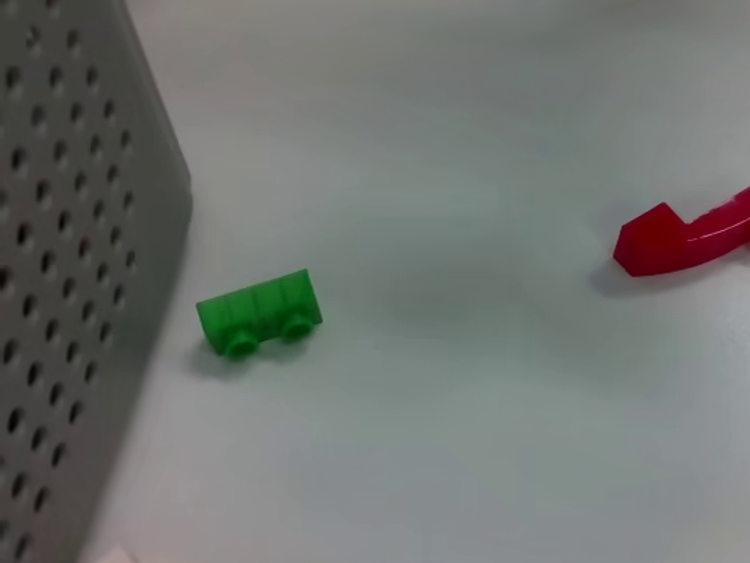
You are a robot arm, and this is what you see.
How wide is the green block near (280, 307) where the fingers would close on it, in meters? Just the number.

0.016

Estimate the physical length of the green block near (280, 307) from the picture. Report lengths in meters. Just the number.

0.031

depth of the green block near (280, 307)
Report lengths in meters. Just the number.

0.231

